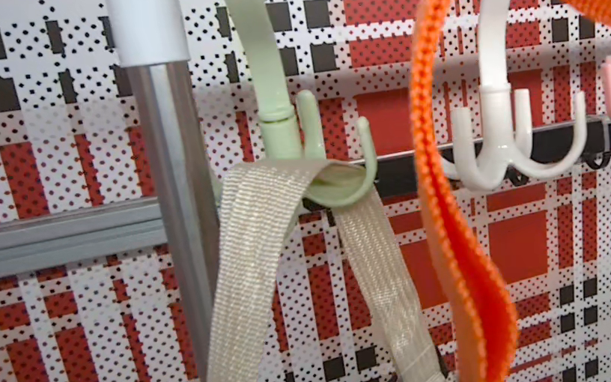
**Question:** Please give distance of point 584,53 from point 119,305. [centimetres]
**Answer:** 46.0

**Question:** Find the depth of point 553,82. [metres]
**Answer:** 0.447

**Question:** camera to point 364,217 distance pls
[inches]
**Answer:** 10.2

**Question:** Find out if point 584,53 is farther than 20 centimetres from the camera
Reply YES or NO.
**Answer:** YES

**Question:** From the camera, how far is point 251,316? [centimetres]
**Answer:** 19.3

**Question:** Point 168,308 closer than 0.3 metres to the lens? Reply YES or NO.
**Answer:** NO

